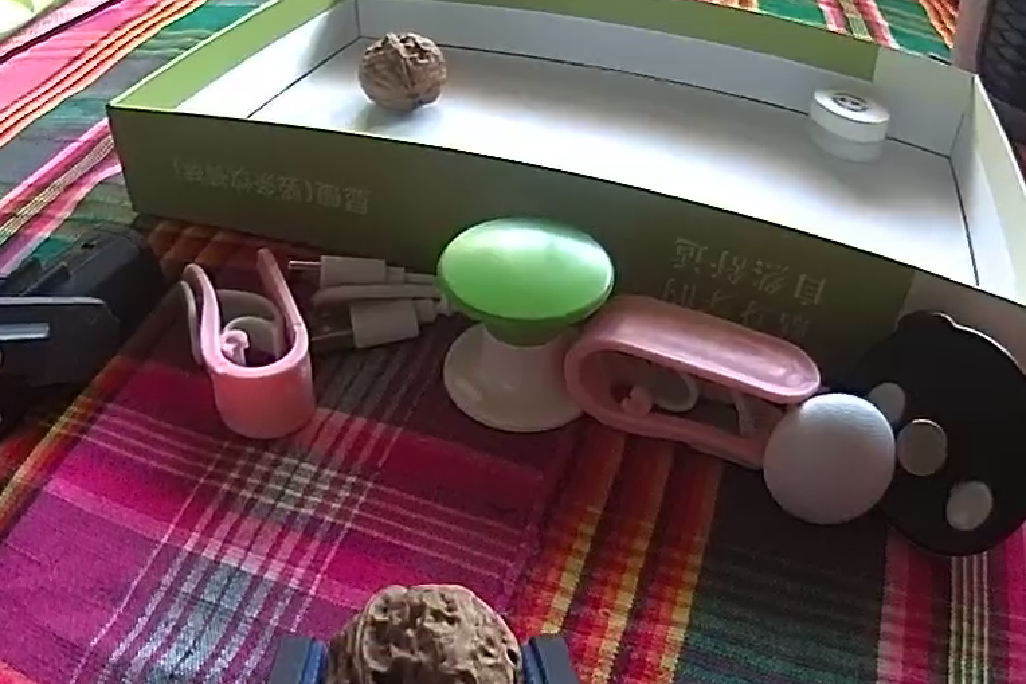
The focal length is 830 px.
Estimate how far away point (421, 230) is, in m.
0.189
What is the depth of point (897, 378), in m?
0.143
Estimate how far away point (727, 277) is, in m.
0.161
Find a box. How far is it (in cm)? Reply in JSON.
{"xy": [631, 117], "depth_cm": 25.3}
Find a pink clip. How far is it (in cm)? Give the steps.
Pixel: (646, 366)
Opposite edges: (672, 440), (708, 316)
Apparent size = √((708 - 672)² + (440 - 316)²) = 129 px
Actual size ≈ 2.5 cm
Depth = focal length · actual size / apparent size = 830 · 2.5 / 129 = 16.1 cm
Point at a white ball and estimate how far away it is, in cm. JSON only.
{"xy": [833, 450], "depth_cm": 13.5}
